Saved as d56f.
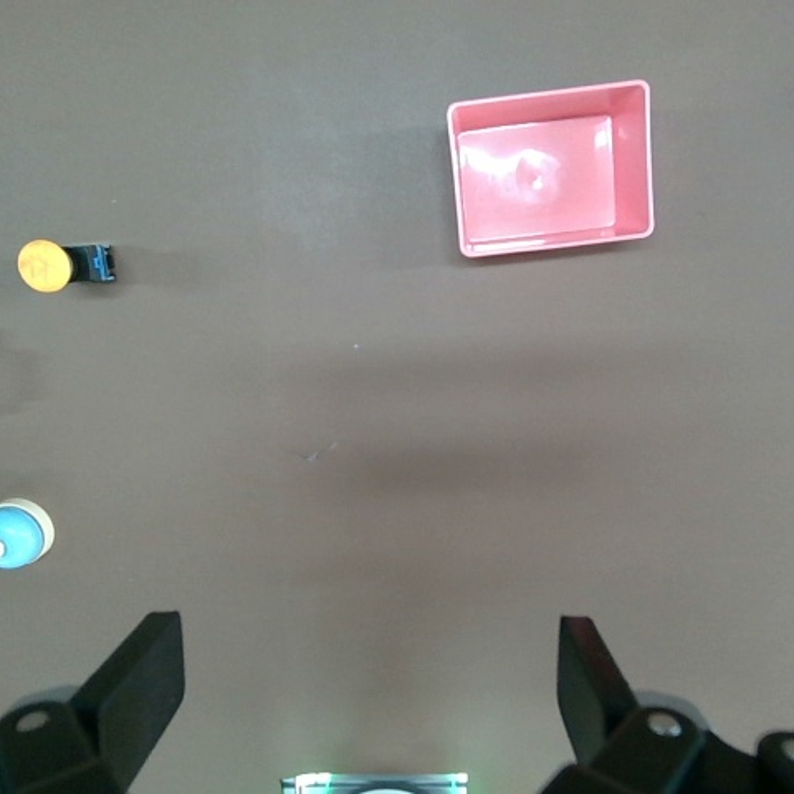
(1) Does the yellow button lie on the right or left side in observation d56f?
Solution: Left
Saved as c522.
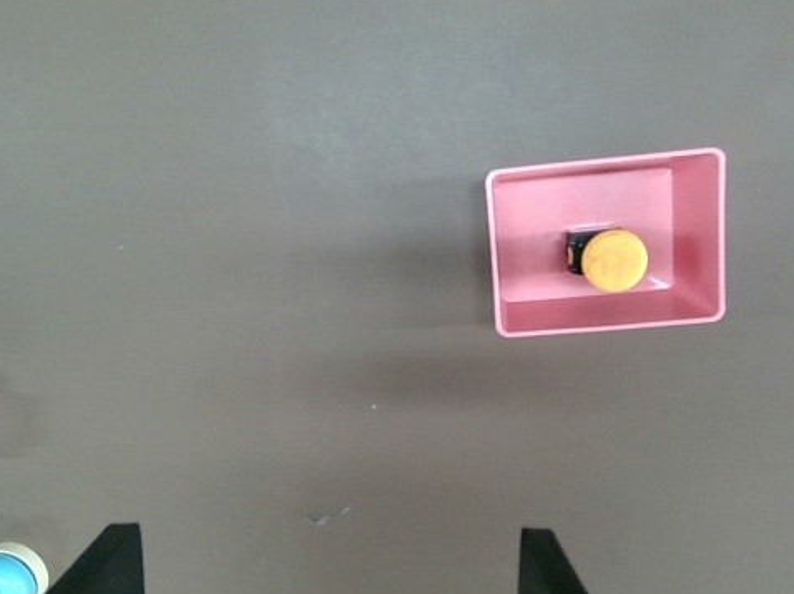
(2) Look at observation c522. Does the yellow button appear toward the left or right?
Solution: Right
